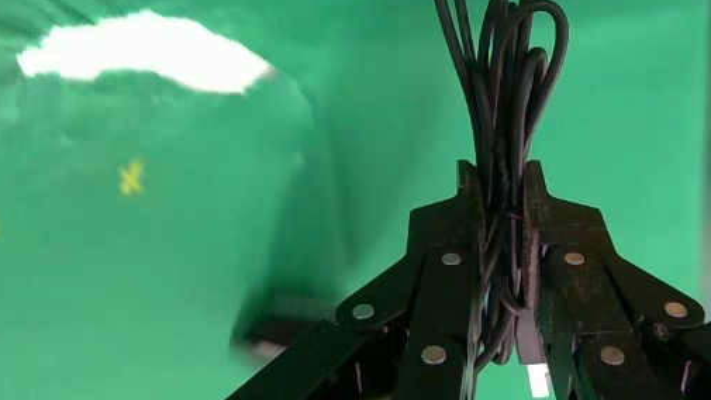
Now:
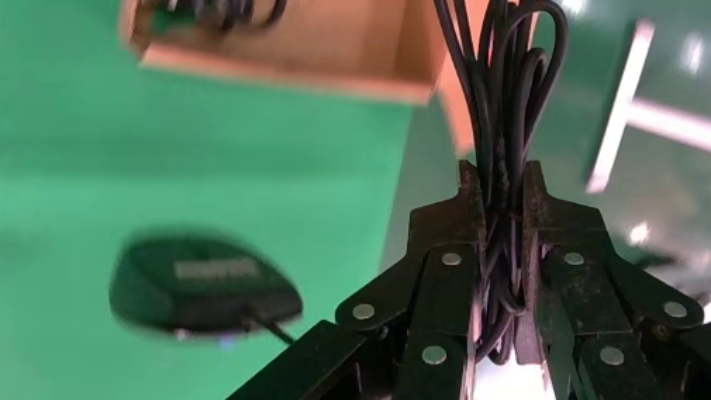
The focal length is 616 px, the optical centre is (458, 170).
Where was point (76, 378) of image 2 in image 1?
hidden
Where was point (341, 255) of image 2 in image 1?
[666, 100]
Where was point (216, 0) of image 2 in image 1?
out of view
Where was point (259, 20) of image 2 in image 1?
out of view
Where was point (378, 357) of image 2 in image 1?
on the gripper
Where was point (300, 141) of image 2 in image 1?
out of view
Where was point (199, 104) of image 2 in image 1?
out of view
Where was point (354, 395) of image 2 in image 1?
on the gripper
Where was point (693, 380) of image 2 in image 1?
on the gripper
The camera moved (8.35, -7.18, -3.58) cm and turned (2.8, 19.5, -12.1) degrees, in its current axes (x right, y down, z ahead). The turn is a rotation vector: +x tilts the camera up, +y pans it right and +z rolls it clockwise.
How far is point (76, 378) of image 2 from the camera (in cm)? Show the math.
Match in image 1: hidden, so can't triangulate
Estimated depth ≈ 35.6 cm
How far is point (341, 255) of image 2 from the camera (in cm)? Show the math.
Match in image 1: (666, 100)
Lens distortion: small
With the camera's turn undone = (666, 100) rotated by (-2.8, -19.5, 12.1) degrees = (456, 154)
Parallax in x = 456 − 341 = 115 px
Pixels from centre = 456 − 458 = -2 px
Depth = (focal length × move right − pixels from centre × move ahead) ÷ parallax = (616 × 8.35 − (-2) × (-3.58)) ÷ 115 = (5143.6 − 7.16) ÷ 115 = 5136.44 ÷ 115 = 44.7 cm
